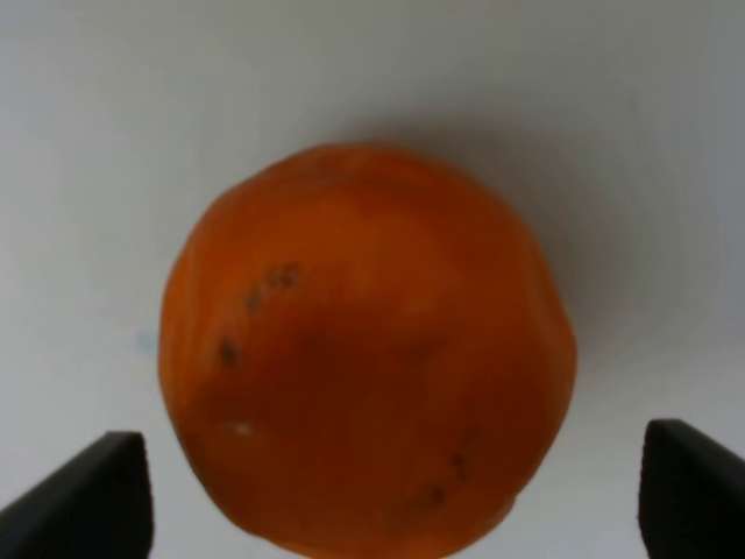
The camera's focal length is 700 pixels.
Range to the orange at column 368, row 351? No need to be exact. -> 108 millimeters
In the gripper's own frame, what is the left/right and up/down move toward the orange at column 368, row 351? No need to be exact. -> 5 millimeters left, then 23 millimeters up
